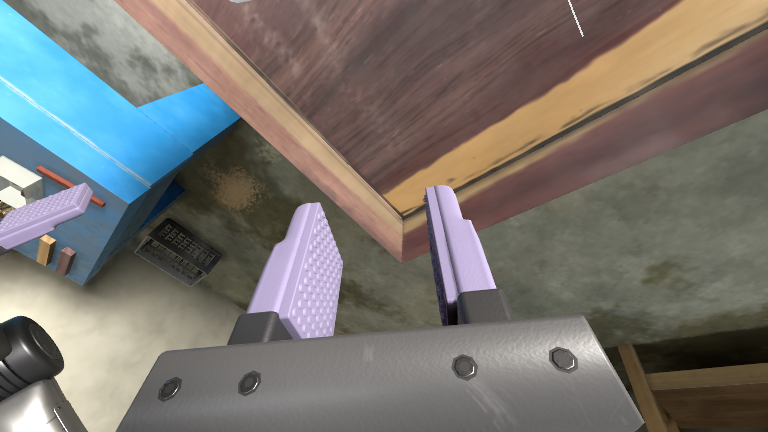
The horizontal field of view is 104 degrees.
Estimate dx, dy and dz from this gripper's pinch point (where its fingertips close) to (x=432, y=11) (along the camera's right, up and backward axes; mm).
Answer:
(48, 199, -155)

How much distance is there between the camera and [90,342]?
179.5 cm

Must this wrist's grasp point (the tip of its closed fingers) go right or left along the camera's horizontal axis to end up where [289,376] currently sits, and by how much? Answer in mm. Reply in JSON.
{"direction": "left", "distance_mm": 17}

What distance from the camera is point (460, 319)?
0.075 metres

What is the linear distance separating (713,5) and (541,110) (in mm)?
138

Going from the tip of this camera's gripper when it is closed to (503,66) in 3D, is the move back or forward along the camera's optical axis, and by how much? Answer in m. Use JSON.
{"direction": "forward", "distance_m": 0.172}

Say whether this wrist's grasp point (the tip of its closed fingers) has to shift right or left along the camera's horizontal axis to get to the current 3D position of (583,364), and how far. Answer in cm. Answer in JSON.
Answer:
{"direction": "right", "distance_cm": 3.8}

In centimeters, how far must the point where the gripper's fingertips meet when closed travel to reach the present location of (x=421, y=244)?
37.0

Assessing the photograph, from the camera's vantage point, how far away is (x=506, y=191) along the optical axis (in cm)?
39.6

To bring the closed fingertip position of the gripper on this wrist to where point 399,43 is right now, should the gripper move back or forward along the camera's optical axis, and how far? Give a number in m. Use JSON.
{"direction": "forward", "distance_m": 0.179}

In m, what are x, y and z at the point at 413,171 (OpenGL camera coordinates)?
(0.039, 0.060, -0.406)

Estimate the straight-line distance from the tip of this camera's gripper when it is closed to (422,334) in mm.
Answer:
71

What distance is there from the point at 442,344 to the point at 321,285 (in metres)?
0.059

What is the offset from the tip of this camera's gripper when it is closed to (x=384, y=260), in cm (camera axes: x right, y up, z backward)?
(0.5, -24.5, -158.2)

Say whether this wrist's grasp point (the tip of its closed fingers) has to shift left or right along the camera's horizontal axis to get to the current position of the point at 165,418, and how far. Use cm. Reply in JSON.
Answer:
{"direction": "left", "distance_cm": 4.1}

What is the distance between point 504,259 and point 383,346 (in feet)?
5.177

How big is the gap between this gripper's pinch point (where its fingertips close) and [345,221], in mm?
1458

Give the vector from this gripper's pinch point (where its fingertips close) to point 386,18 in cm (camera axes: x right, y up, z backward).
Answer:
(0.4, 20.0, -16.7)

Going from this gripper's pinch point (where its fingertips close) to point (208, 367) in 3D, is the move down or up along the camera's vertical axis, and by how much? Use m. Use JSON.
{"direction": "down", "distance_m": 0.027}

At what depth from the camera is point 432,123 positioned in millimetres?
357
